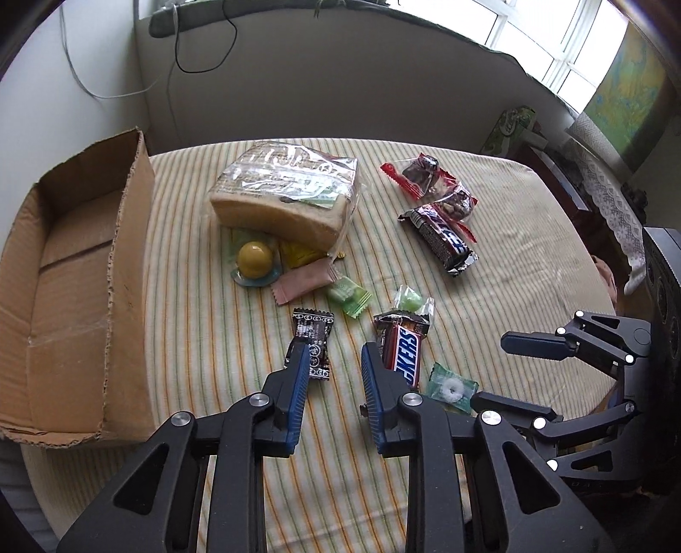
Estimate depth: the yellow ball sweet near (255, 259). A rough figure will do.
Estimated at 0.17 meters.
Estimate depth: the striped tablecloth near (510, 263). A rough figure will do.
Estimated at 0.24 meters.
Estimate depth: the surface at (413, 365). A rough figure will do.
Estimated at 0.15 meters.
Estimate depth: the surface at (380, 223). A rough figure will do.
Estimated at 0.23 meters.
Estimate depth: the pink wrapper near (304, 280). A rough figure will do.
Estimated at 0.18 meters.
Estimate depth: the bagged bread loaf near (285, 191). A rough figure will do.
Estimated at 0.17 meters.
